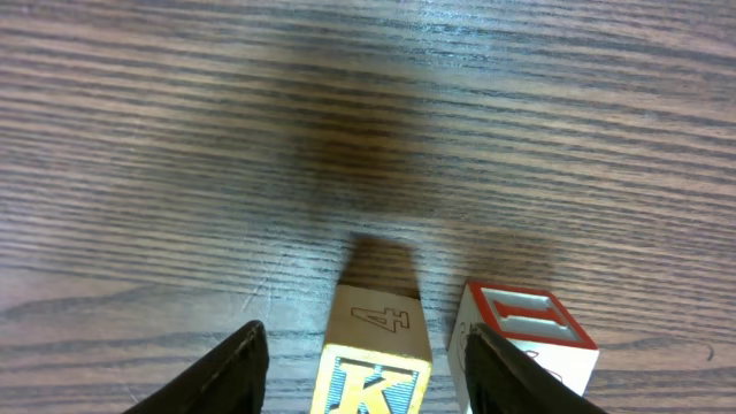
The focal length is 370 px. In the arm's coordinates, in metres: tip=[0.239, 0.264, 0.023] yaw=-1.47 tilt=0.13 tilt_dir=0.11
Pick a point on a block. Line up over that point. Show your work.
Block: at (374, 373)
Spot straight below the gripper: (364, 322)
Offset right in the image ≈ 0.003 m
Offset up in the image ≈ -0.010 m
Image right, in the arm's axes = (cos(yaw), sin(yaw)) = (cos(-1.47), sin(-1.47)) = (0.101, -0.995)
Image up, in the arm's axes = (-sin(yaw), cos(yaw)) = (0.995, 0.101)
Move = offset right × image right + offset up × image up = 0.003 × (0.101, -0.995) + (-0.010) × (0.995, 0.101) = (-0.010, -0.004) m
Goal = tip + move = (0.239, 0.264) + (-0.010, -0.004) = (0.229, 0.260) m
Length of the move = √((-0.010)² + (-0.004)²) = 0.011 m
Lined up already (within 0.02 m)? 0.011 < 0.02, so yes
